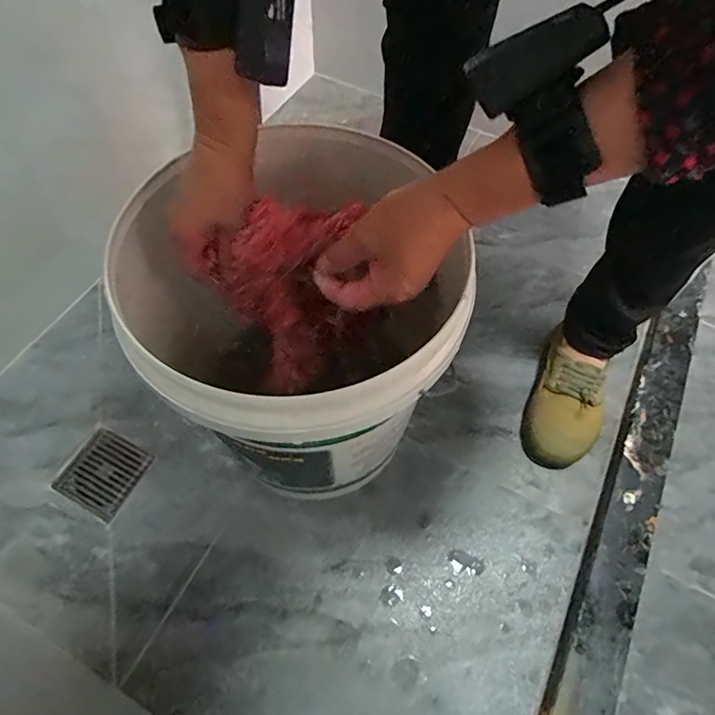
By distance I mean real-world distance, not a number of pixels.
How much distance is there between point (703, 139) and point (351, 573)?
0.525 m

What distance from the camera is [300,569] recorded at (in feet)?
1.851

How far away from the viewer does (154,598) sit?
21.38 inches

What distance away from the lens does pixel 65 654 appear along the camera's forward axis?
1.663 feet

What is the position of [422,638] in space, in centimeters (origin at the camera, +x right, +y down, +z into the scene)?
(7.3, 32.0, 53.5)

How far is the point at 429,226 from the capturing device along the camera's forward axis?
30.7 centimetres

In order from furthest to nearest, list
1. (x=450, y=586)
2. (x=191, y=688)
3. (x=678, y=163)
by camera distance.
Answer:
(x=450, y=586) > (x=191, y=688) > (x=678, y=163)

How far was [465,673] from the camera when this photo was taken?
1.709 ft

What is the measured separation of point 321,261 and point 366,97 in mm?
785

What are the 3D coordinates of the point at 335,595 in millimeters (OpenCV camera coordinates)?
(-26, 278, 552)

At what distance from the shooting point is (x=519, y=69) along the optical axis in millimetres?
267

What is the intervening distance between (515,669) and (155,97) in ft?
2.927

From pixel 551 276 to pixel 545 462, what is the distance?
0.327 metres

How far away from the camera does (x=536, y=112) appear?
0.270 meters

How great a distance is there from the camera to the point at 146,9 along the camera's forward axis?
61.9 cm

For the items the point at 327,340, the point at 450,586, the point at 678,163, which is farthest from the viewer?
the point at 450,586

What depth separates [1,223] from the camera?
0.608 meters

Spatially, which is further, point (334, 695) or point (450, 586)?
point (450, 586)

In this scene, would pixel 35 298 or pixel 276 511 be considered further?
pixel 35 298

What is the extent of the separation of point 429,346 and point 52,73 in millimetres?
587

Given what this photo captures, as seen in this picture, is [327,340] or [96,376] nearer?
[327,340]

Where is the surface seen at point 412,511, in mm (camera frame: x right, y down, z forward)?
(70, 197, 604)

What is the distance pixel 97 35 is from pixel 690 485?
0.954 m
